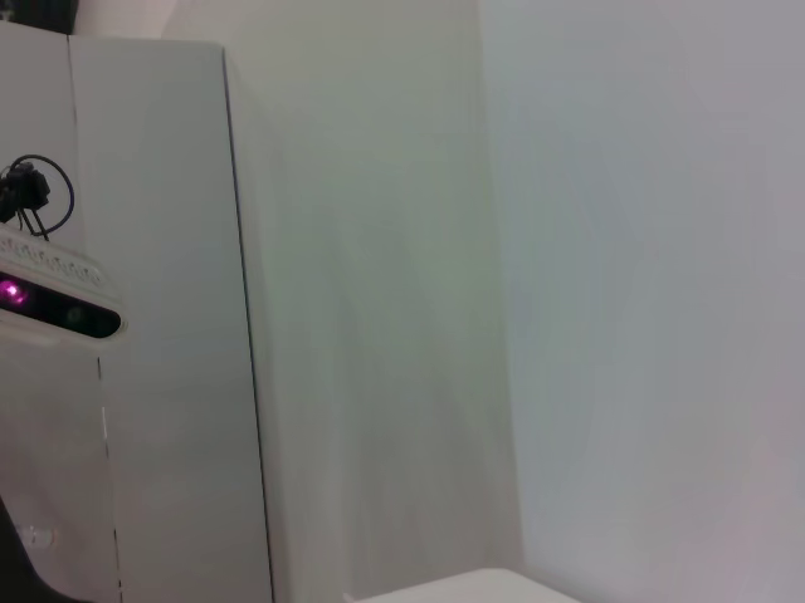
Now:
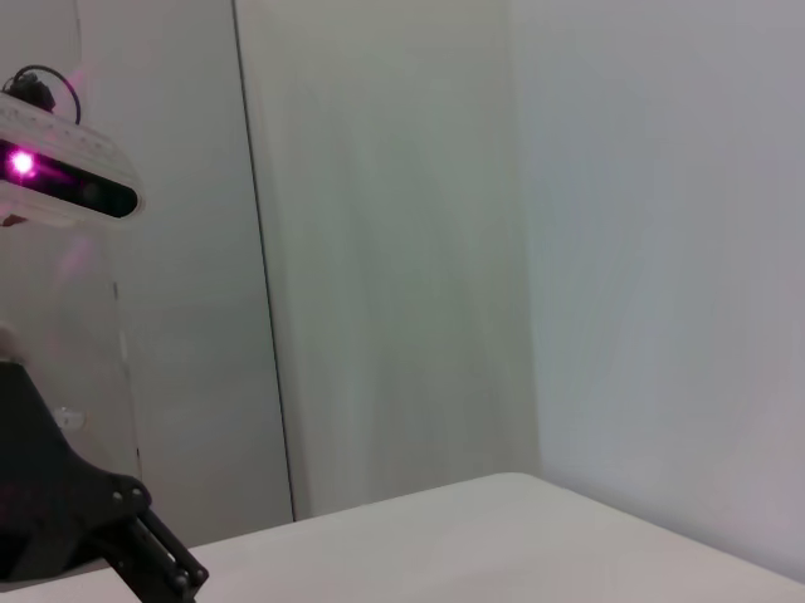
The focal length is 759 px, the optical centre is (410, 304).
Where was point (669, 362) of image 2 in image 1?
[647, 461]
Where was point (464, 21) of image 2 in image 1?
[447, 121]
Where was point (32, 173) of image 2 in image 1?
[19, 298]
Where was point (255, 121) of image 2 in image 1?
[246, 207]
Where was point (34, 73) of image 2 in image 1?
[30, 162]
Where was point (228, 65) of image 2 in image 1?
[220, 155]
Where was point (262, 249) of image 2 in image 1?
[249, 331]
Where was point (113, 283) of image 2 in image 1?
[98, 366]
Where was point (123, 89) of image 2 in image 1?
[117, 177]
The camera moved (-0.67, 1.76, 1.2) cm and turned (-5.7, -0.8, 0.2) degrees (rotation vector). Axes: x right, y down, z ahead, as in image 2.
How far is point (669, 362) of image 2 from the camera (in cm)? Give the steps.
In image 1: (647, 461)
Lens distortion: small
With the camera's turn undone = (647, 461) rotated by (5.7, 0.8, -0.2) degrees = (655, 383)
Shift in y = 383 - 362 = 21 px
Pixels from centre = 383 - 304 = 79 px
Depth = (focal length * move down - pixels from centre * move ahead) / shift = (759 * 1.76 - 79 * 1.2) / 21 = (1335.84 - 94.8) / 21 = 1241.04 / 21 = 59.1 cm
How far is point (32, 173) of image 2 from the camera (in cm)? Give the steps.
In image 1: (19, 298)
Lens distortion: small
With the camera's turn undone = (19, 298) rotated by (5.7, 0.8, -0.2) degrees = (30, 224)
Shift in y = 224 - 173 = 51 px
Pixels from centre = 224 - 304 = -80 px
Depth = (focal length * move down - pixels from centre * move ahead) / shift = (759 * 1.76 - (-80) * 1.2) / 51 = (1335.84 - (-96)) / 51 = 1431.84 / 51 = 28.1 cm
